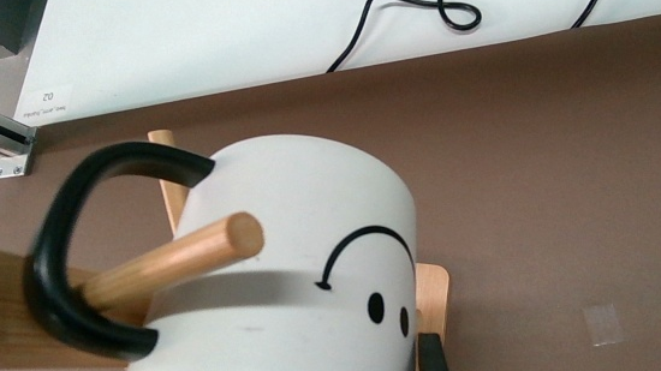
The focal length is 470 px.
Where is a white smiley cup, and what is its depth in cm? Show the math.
Position in the image: (303, 328)
Edge pixels: (27, 292), (413, 287)
Size in pixels = √((413 − 27)² + (292 − 287)²) = 386 px
Real size ≈ 10.0 cm
Distance from the camera = focal length × real size / size in pixels = 470 × 10.0 / 386 = 12.2 cm
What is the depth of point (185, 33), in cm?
60.5
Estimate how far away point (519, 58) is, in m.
0.468
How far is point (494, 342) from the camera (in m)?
0.384
